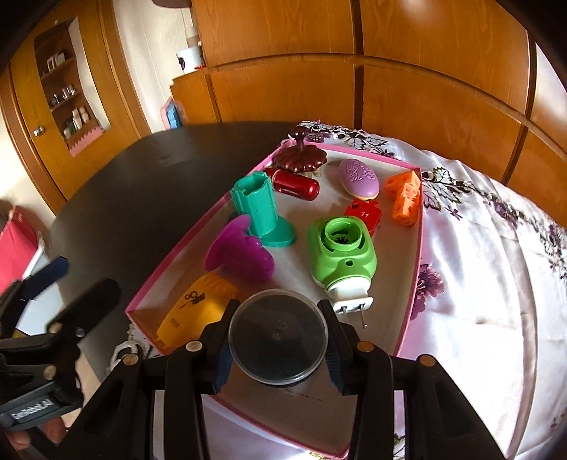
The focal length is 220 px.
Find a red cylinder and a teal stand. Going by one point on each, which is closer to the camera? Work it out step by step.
Red cylinder: at (286, 182), depth ~ 23.3 cm
Teal stand: at (252, 192), depth ~ 16.9 cm
Comparison: 16.9 < 23.3
Closer: teal stand
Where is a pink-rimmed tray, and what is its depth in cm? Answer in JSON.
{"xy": [310, 414], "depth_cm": 11.1}
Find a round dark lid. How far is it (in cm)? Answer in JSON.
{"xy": [278, 336], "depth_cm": 8.3}
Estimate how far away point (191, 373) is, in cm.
6.1
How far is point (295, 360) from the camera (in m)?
0.08
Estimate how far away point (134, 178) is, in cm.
38.9
